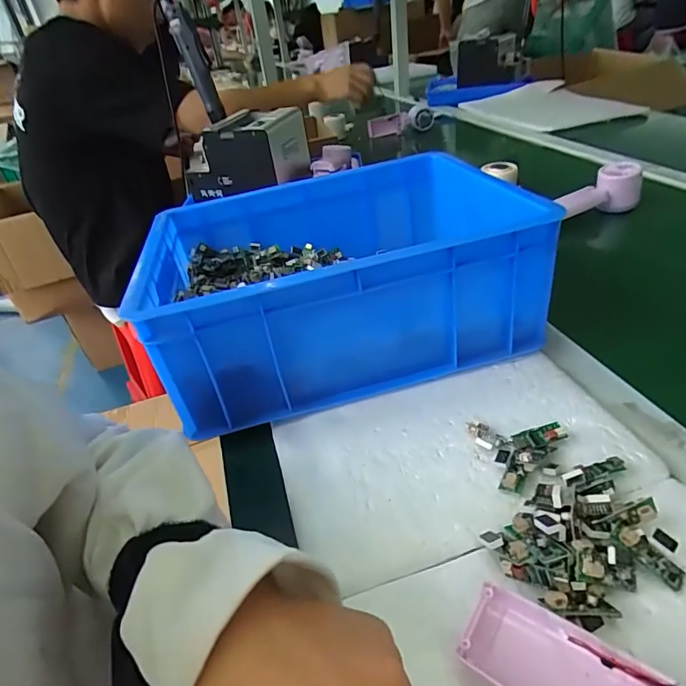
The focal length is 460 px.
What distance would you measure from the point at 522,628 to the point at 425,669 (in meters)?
0.053

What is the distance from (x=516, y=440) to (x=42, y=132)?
991 millimetres

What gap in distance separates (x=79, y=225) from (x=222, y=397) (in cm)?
83.0

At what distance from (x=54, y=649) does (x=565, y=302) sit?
2.368ft

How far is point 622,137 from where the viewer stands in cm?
102.0

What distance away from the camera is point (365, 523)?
0.304 m

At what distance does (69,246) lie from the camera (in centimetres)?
101.8

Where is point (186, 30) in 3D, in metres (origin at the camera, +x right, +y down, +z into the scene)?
(-0.241, -0.482, 0.715)

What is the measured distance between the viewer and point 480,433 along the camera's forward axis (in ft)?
1.124

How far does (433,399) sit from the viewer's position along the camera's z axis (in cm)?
38.5

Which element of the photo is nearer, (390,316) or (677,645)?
(677,645)

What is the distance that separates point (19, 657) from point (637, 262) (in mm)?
788

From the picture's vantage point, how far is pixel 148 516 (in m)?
0.243

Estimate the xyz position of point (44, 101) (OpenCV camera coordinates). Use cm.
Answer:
(-55.0, -44.5, 85.3)

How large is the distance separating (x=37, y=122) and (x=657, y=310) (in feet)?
3.661

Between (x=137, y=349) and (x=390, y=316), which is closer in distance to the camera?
(x=390, y=316)

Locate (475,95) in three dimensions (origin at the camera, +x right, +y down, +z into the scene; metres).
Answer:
(0.372, -0.692, 1.296)

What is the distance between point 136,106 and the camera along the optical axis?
0.841 m

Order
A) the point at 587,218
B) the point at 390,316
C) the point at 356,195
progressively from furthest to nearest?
the point at 587,218 > the point at 356,195 > the point at 390,316

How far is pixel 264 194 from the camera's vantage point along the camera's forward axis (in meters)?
0.520

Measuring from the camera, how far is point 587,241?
66.5cm

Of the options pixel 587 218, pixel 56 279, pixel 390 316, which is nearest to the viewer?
pixel 390 316

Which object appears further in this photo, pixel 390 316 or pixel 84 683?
pixel 390 316
